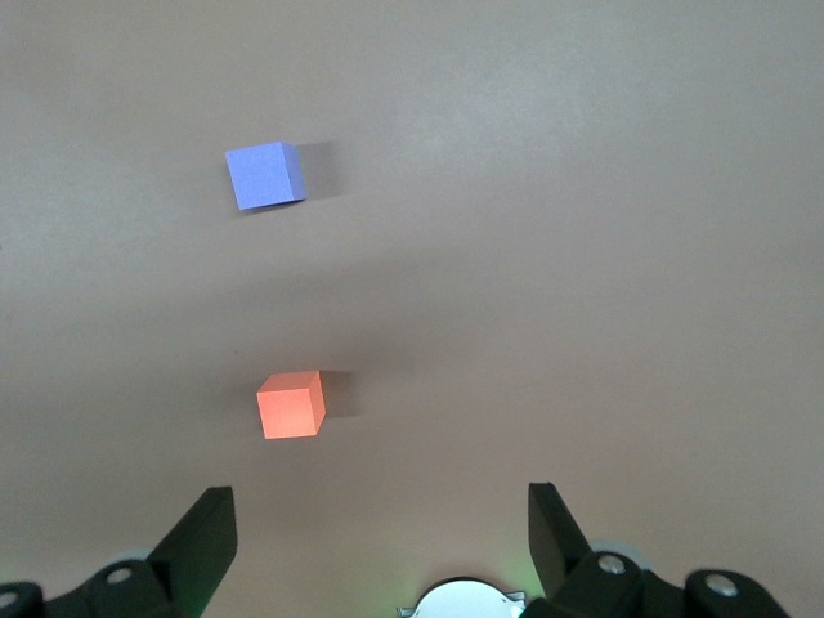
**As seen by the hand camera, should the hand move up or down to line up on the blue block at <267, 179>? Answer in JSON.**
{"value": "up"}

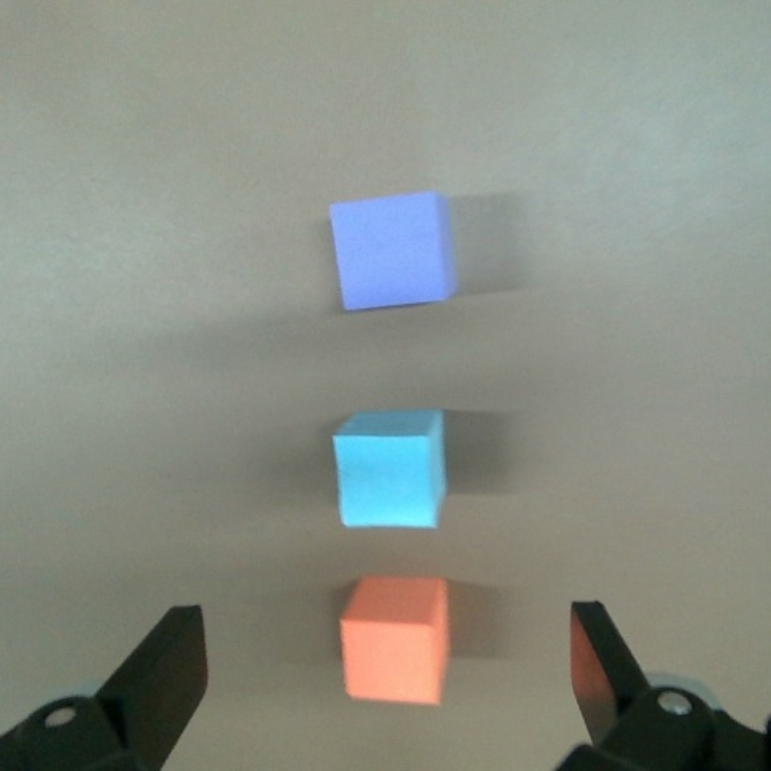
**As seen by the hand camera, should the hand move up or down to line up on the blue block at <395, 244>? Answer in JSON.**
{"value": "up"}

